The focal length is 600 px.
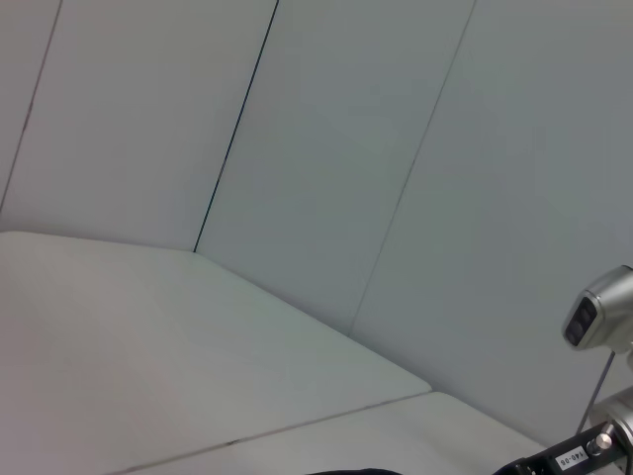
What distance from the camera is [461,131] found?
967 millimetres

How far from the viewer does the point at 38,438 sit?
0.450 meters

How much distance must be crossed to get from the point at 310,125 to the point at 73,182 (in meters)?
0.430

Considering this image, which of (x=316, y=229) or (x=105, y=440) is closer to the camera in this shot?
(x=105, y=440)

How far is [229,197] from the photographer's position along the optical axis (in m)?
1.229

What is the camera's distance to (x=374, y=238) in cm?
103.7

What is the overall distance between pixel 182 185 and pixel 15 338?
24.87 inches

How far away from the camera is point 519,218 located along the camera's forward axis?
903 mm

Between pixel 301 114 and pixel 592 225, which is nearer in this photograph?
pixel 592 225

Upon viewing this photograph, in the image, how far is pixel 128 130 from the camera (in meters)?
1.066

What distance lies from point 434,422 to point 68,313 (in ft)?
1.546

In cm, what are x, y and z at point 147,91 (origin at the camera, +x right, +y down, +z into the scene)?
(-28.6, -26.4, 106.9)

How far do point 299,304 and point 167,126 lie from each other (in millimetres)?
411

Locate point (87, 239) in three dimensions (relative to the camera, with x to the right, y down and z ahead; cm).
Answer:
(-38.9, -0.1, 106.0)

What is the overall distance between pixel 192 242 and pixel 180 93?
30.6cm

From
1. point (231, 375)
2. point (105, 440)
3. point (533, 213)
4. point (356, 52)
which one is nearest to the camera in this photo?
point (105, 440)

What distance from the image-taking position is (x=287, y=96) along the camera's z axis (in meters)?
1.171

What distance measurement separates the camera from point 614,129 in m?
0.844

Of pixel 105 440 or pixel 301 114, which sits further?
pixel 301 114

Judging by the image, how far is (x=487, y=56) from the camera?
0.957 metres

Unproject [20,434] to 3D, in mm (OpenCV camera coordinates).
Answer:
(-213, 143, 448)

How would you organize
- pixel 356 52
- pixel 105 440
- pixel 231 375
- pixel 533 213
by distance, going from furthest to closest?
pixel 356 52 > pixel 533 213 > pixel 231 375 > pixel 105 440

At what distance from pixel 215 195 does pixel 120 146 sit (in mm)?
239
